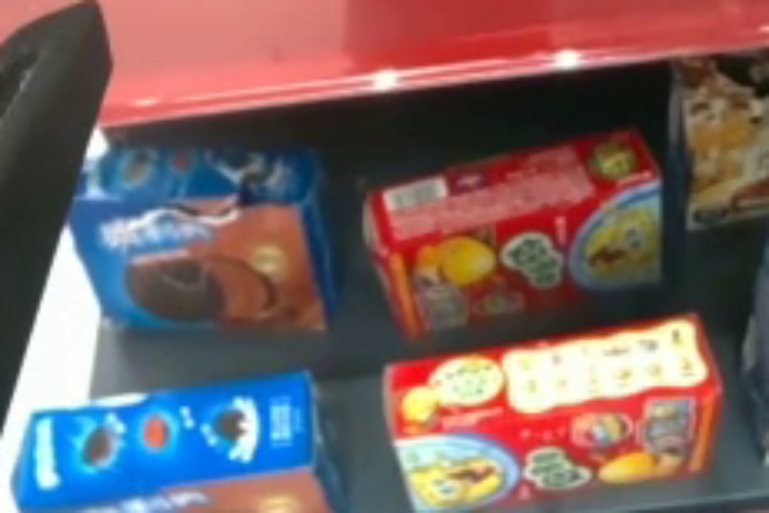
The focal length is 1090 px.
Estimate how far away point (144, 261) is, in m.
0.551
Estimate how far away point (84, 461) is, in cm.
46.1
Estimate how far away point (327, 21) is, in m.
0.232
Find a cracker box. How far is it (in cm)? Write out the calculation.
Pixel: (544, 418)
Edge pixels: (398, 443), (716, 390)
Size in pixels = sqrt((716 - 398)^2 + (443 - 390)^2) = 322 px
Actual size ≈ 13.8 cm
Depth = focal length * actual size / size in pixels = 1090 * 13.8 / 322 = 46.7 cm
